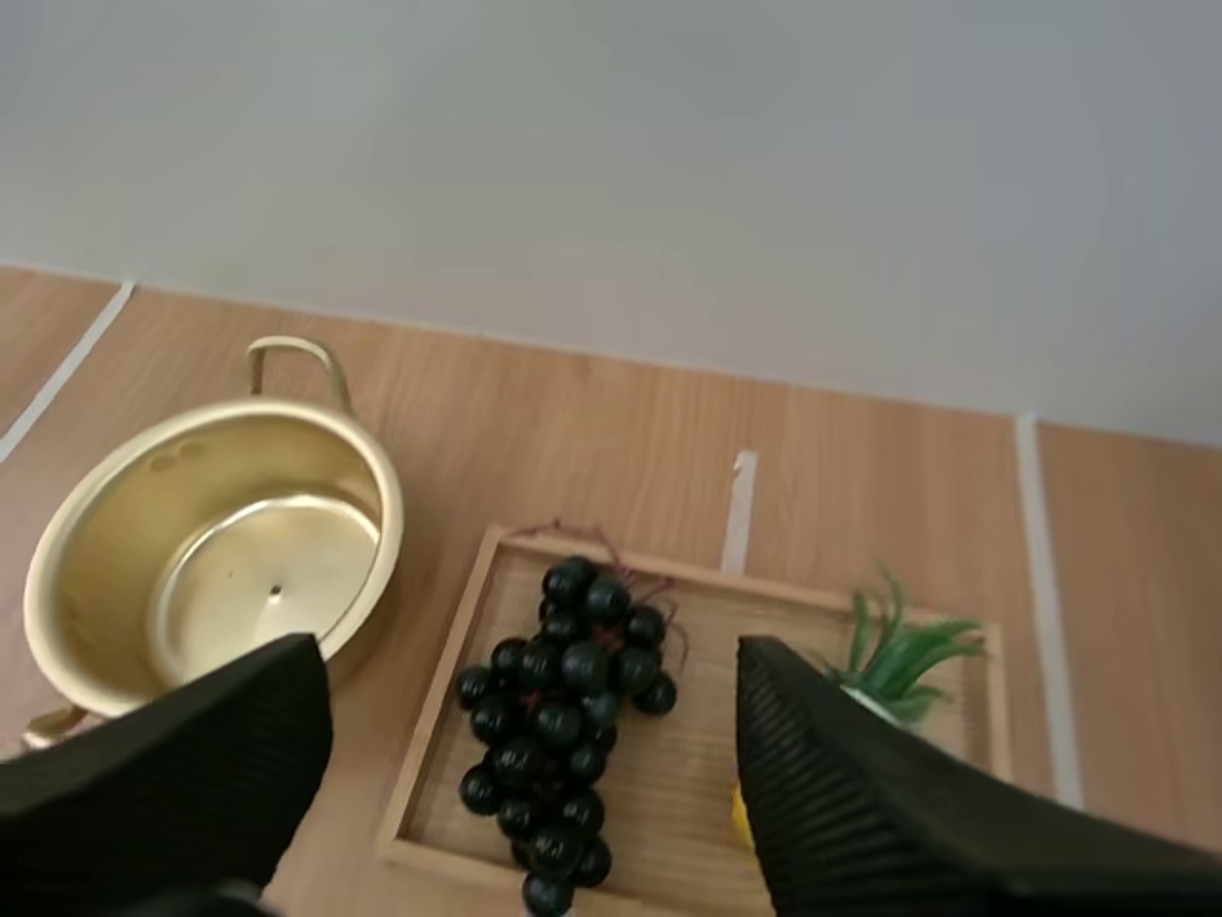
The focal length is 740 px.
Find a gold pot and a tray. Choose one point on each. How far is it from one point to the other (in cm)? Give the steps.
Gold pot: at (239, 526), depth ≈ 40.8 cm
Tray: at (669, 782), depth ≈ 33.2 cm
Gap in the image plane ≈ 25.7 cm
Depth gap = 40.8 - 33.2 = 7.6 cm
Distance = √(gap in the image plane² + depth gap²) = √(25.7² + 7.6²) = 26.8 cm
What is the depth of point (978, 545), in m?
0.403
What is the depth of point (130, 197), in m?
0.453
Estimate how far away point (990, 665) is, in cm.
34.2
